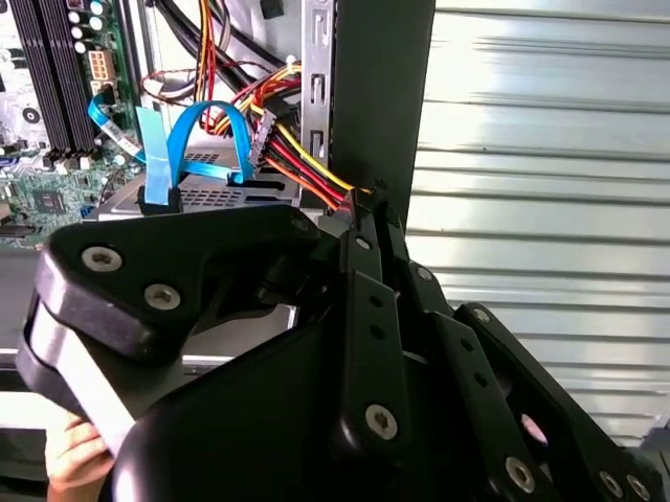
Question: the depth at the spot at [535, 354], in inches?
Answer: 17.9

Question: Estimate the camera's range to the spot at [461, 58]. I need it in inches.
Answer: 12.3

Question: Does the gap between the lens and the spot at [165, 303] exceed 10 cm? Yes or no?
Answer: no

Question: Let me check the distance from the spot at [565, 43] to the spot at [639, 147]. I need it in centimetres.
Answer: 11.5

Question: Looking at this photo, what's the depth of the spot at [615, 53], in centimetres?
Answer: 31.1

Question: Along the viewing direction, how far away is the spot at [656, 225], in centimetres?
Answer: 38.1

